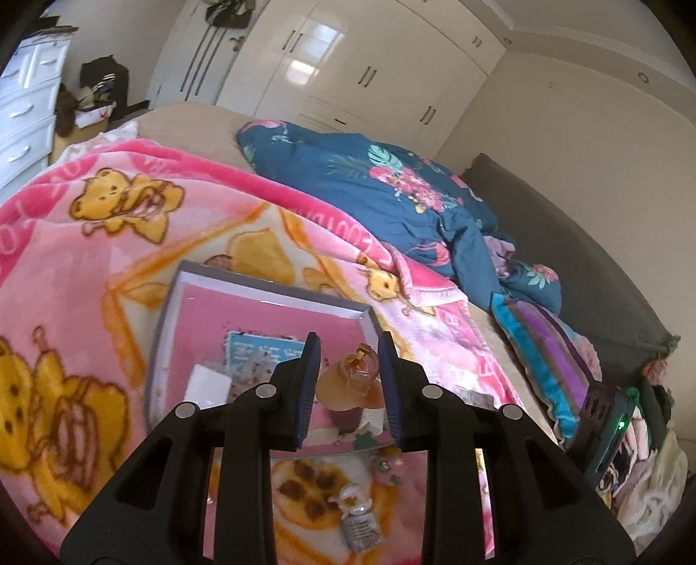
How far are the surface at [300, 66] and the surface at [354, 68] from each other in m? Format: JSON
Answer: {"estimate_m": 0.50}
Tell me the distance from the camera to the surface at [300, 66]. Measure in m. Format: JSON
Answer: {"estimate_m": 1.83}
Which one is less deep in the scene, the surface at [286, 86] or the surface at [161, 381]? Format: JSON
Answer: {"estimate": "surface at [161, 381]"}
